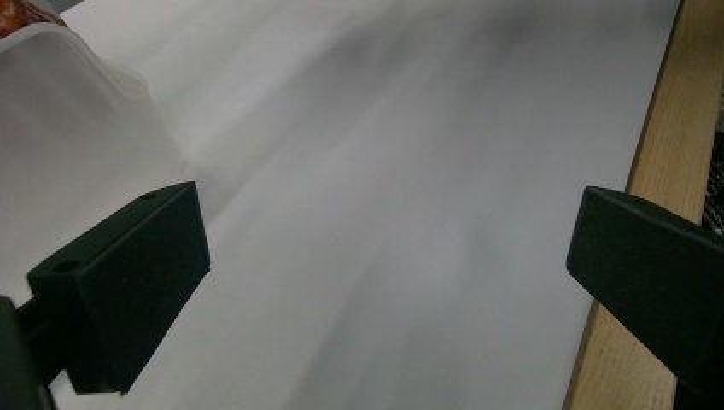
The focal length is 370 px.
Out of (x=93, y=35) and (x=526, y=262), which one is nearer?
(x=526, y=262)

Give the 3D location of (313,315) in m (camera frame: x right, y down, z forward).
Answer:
(-0.019, 0.043, 0.146)

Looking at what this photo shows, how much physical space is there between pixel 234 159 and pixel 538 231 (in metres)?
0.158

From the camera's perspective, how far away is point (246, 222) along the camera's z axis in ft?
0.586

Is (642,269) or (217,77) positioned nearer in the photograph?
(642,269)

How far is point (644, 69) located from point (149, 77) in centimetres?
32.2

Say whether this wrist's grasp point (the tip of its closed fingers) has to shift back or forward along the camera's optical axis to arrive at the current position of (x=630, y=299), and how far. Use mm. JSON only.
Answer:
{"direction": "back", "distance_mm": 37}

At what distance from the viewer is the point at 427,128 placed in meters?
0.199

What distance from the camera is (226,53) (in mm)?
276

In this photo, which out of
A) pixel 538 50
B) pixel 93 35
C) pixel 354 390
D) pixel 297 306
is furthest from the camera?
pixel 93 35

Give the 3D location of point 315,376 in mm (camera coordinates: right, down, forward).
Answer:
(-17, 61, 132)

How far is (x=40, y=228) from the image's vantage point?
0.482ft

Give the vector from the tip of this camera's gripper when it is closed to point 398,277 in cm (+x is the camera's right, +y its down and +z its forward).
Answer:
(0.5, 2.7, 3.9)

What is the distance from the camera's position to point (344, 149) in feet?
0.652

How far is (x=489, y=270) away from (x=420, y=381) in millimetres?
50

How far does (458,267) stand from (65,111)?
16.2cm

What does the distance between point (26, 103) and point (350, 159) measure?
5.08 inches

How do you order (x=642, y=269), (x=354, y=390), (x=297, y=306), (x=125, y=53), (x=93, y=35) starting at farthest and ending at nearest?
(x=93, y=35) → (x=125, y=53) → (x=297, y=306) → (x=354, y=390) → (x=642, y=269)

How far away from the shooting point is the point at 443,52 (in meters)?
0.240

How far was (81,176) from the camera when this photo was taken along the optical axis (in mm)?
152

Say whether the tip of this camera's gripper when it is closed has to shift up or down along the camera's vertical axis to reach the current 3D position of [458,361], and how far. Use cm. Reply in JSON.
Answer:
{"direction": "down", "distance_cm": 5.2}

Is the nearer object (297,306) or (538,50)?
(297,306)

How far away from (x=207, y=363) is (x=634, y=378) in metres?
0.148

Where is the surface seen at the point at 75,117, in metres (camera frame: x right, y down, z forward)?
(-0.110, -0.034, 0.141)

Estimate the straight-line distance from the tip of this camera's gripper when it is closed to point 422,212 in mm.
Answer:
59

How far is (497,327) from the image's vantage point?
134mm

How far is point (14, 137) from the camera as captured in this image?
5.02 inches
